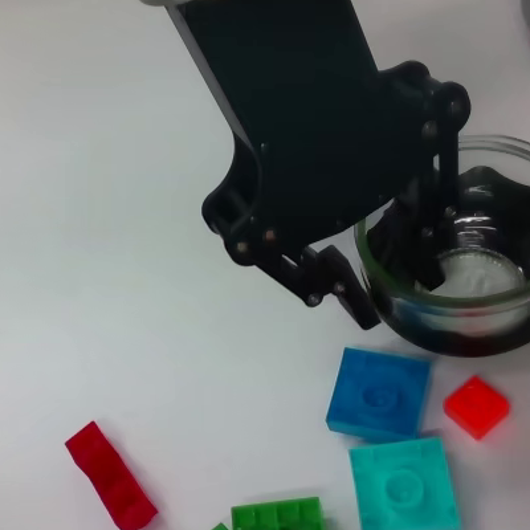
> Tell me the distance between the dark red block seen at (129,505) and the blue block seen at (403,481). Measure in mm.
101
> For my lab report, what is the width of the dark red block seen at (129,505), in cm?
1.4
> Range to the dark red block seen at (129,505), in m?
0.307
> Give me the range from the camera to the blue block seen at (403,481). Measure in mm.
275
